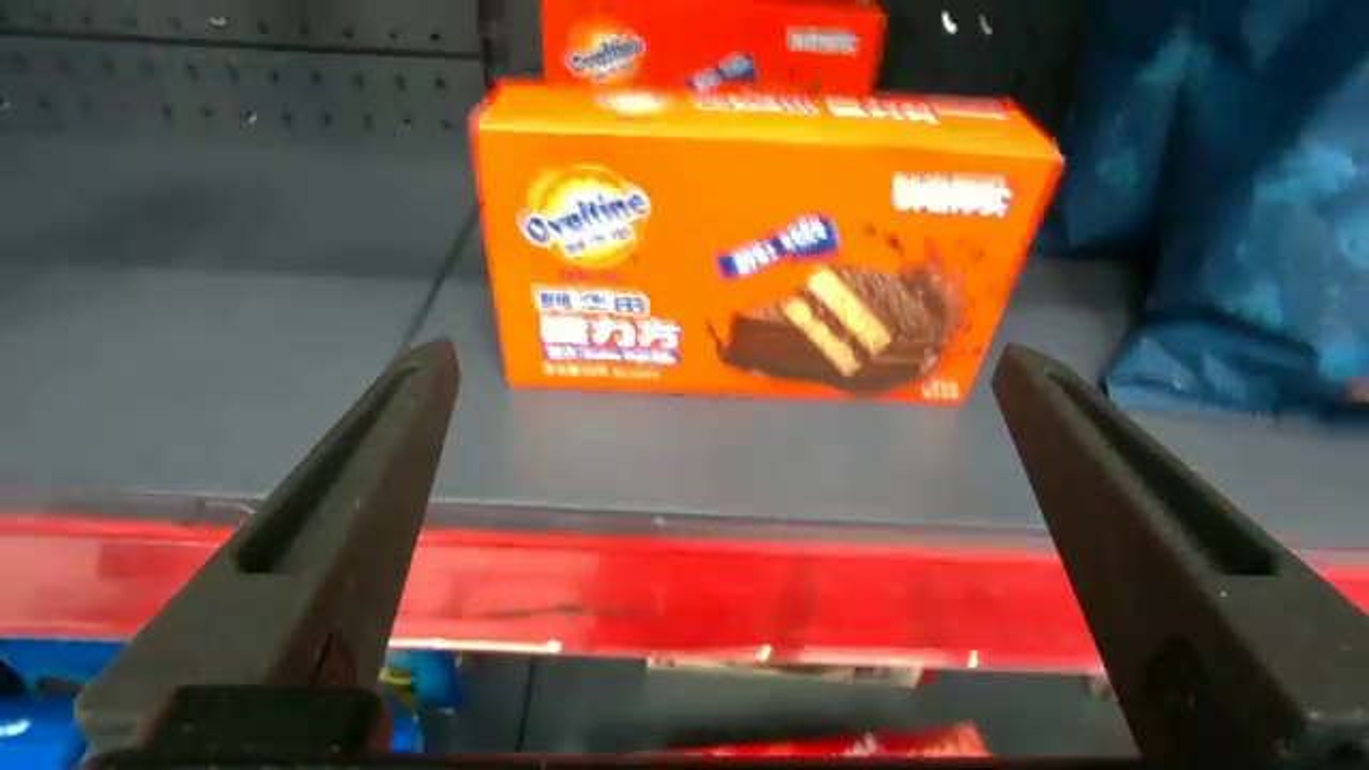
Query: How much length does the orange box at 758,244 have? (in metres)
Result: 0.185 metres
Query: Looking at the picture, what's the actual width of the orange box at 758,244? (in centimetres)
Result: 11.0 centimetres
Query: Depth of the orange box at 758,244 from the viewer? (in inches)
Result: 9.5 inches
